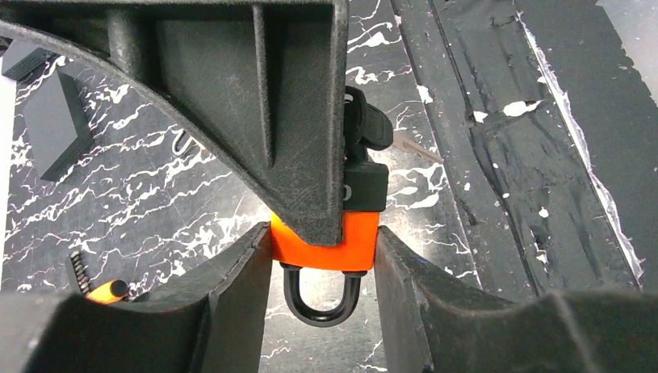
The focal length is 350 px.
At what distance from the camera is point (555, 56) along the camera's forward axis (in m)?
0.288

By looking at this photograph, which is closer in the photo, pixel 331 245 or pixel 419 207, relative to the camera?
pixel 331 245

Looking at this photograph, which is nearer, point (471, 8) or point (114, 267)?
point (471, 8)

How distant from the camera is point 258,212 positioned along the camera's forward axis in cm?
37.8

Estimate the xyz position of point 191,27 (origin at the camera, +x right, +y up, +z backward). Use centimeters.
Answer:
(-3.8, 4.4, -9.6)

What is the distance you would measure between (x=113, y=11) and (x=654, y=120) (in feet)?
1.103

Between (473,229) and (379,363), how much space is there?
14.0cm

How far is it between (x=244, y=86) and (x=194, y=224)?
34.7cm

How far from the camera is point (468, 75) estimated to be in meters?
0.321

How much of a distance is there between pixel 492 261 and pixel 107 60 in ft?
0.941

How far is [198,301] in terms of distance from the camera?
6.7cm

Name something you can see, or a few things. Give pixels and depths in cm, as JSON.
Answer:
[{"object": "black shackle", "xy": [319, 301], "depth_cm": 33.0}, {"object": "orange padlock", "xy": [358, 237], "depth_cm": 13.0}]

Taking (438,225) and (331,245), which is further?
(438,225)

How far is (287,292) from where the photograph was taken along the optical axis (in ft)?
0.477

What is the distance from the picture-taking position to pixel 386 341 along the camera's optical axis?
0.366 ft

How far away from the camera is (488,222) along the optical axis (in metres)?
0.291

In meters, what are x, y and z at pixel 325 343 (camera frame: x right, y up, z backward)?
(-0.003, -0.144, -0.319)

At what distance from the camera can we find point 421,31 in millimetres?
352
